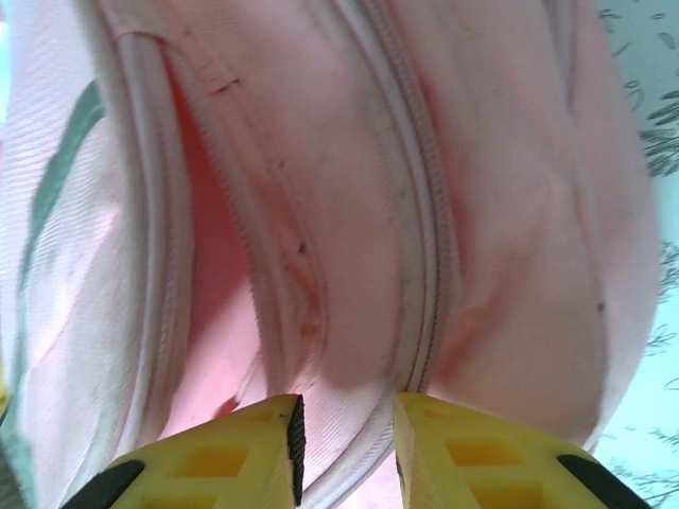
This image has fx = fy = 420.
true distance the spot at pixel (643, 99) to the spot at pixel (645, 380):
4 inches.
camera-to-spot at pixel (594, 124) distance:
7 inches.
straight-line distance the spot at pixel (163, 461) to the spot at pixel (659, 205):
7 inches.
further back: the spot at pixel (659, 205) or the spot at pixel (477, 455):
The spot at pixel (659, 205).
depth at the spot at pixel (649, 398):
6 inches.
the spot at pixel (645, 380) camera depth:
6 inches.
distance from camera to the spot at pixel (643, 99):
6 inches.
